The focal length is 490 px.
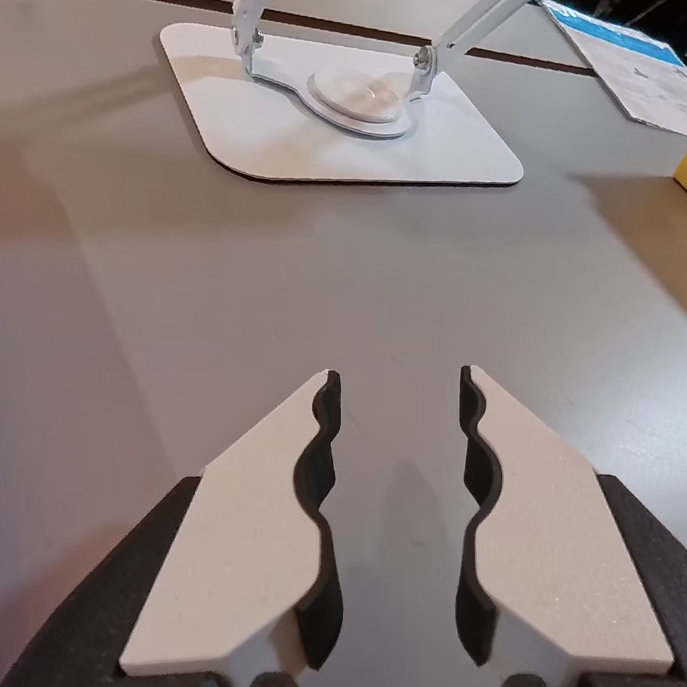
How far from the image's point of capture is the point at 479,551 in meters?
0.071

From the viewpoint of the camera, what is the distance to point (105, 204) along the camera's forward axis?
25.9 cm

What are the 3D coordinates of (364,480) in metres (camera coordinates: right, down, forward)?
(0.009, 0.056, 0.184)

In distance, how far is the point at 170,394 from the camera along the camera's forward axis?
19.5cm

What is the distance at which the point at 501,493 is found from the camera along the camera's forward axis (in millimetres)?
84

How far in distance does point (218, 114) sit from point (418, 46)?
0.837ft

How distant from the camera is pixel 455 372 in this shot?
232 millimetres

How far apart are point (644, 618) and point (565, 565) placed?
0.013 metres

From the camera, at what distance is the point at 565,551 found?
7.0 cm

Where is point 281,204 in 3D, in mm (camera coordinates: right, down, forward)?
(-30, -71, 291)

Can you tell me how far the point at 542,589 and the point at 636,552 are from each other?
19mm

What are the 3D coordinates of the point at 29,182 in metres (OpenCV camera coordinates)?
(-0.138, -0.067, 0.258)

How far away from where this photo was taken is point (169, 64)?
35.8 cm

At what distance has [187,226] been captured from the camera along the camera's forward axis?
0.261 meters

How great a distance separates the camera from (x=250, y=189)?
29.3 centimetres
